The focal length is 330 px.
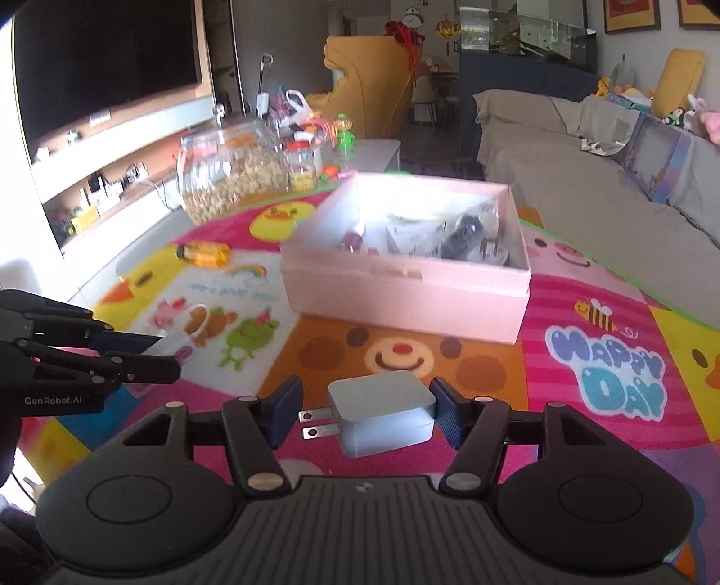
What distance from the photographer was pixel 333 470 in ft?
0.605

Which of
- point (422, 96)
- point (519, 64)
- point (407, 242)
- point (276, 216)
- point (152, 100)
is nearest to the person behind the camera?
point (407, 242)

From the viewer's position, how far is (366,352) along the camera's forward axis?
26.3cm

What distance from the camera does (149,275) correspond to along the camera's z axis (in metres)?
0.381

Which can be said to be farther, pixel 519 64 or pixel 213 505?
pixel 519 64

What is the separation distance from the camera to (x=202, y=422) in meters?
0.079

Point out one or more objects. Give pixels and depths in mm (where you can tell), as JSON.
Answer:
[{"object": "grey sofa", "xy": [585, 179], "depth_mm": 851}, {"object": "pink open box", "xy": [405, 292], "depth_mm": 255}, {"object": "colourful cartoon play mat", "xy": [604, 359], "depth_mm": 233}, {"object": "large glass jar", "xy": [229, 179]}, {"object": "orange-yellow bottle", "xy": [204, 253], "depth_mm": 375}, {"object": "grey wall charger", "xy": [383, 416], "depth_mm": 115}]

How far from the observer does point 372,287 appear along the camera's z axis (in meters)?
0.261

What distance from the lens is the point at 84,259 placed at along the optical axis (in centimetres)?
145.5

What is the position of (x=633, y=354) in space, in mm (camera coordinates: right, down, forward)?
(253, 48, 239)

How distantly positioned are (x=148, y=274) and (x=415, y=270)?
0.356 metres

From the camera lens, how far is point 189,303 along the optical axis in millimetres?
328

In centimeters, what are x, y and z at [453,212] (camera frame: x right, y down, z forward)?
(10.9, -11.4, 39.8)

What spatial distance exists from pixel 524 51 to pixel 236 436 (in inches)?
102.82

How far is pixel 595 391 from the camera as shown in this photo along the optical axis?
0.209m

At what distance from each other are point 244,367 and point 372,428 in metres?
0.175

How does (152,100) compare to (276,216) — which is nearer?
(276,216)

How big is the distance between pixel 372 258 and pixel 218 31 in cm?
325.1
